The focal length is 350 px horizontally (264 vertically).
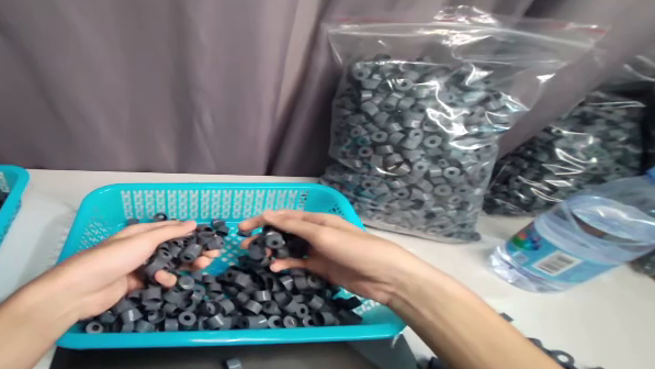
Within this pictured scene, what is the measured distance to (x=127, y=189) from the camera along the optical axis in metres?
0.335

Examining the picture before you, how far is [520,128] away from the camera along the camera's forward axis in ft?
1.745

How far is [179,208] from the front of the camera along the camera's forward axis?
0.372 meters

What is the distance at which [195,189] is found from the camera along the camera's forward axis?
369mm

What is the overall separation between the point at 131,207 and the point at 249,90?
0.714 feet

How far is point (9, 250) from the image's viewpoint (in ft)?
0.950

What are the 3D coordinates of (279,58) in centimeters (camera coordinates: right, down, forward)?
(-4.7, -16.6, 34.3)

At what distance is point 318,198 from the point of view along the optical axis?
0.413 meters

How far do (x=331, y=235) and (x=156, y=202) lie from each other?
204 millimetres

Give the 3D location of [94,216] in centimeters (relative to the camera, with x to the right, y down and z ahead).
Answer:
(-23.5, 4.6, 30.9)

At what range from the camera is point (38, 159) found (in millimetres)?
386

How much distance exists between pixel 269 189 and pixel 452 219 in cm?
19.3

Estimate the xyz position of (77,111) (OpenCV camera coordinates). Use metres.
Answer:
(-0.289, -0.115, 0.342)

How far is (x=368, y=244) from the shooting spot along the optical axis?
0.923 feet

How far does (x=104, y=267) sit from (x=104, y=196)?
0.471 ft

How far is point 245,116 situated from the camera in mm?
393
